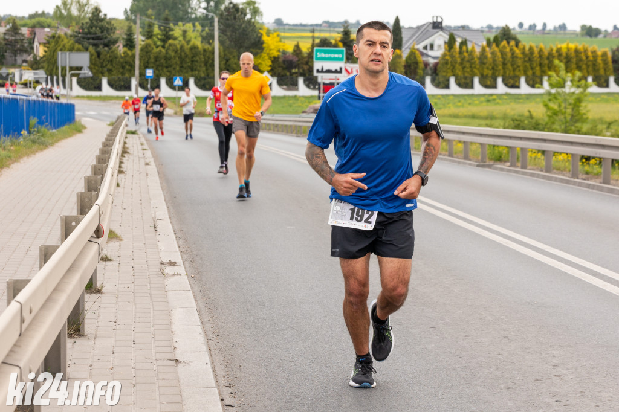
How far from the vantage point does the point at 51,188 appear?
1308 centimetres

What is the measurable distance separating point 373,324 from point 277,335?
1014 mm

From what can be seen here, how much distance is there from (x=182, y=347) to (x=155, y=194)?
7630 millimetres

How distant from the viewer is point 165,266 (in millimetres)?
7598

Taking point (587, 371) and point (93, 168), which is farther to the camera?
point (93, 168)

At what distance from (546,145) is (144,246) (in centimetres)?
1001

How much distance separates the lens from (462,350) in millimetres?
5492

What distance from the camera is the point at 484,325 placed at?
604cm

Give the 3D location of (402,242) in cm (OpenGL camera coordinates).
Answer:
(49, -19, -469)

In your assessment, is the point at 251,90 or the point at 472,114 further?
the point at 472,114

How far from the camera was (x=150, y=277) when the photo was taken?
718 cm

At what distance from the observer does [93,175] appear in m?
7.36

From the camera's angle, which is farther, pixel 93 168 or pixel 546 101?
pixel 546 101

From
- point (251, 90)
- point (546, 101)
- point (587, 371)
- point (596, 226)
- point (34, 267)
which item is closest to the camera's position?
point (587, 371)

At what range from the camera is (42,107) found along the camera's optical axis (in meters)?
27.0

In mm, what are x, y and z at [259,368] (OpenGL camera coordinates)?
(-296, -957, -5172)

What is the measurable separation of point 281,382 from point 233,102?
853 cm

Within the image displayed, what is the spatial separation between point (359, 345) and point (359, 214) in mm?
745

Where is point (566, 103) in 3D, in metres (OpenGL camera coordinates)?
(6.16, 2.46, -21.14)

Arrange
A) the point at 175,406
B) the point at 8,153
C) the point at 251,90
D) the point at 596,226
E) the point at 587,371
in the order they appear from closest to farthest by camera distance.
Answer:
the point at 175,406, the point at 587,371, the point at 596,226, the point at 251,90, the point at 8,153

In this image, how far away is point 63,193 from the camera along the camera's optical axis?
12547 millimetres

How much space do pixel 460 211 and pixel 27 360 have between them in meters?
9.19

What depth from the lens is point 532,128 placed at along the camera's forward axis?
2231 cm
